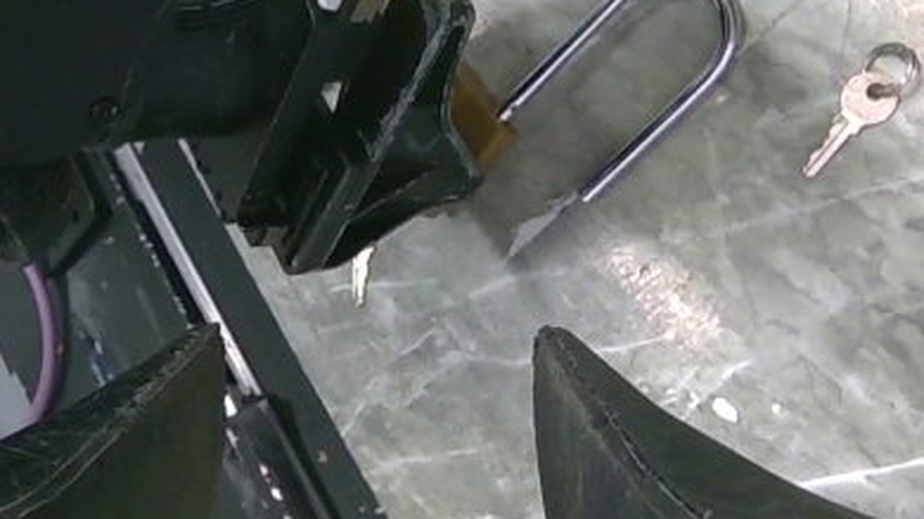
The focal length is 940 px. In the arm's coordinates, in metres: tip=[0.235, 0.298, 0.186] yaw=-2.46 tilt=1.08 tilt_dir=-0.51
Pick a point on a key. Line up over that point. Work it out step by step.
Key: pixel (863, 107)
Going straight down, the gripper lands at: (715, 329)
Gap right in the image ≈ 0.045 m
Gap up in the image ≈ 0.064 m
Image right, in the arm's axes = (cos(yaw), sin(yaw)) = (cos(-2.46), sin(-2.46)) = (-0.777, -0.630)
Image up, in the arm's axes = (-sin(yaw), cos(yaw)) = (0.630, -0.777)
Move = gap right × image right + gap up × image up = 0.045 × (-0.777, -0.630) + 0.064 × (0.630, -0.777) = (0.005, -0.078) m
Target = tip + move = (0.235, 0.298) + (0.005, -0.078) = (0.240, 0.220) m
Distance to move = √(0.005² + (-0.078)²) = 0.078 m
Lined up already (within 0.02 m)? 0.078 ≥ 0.02, so no
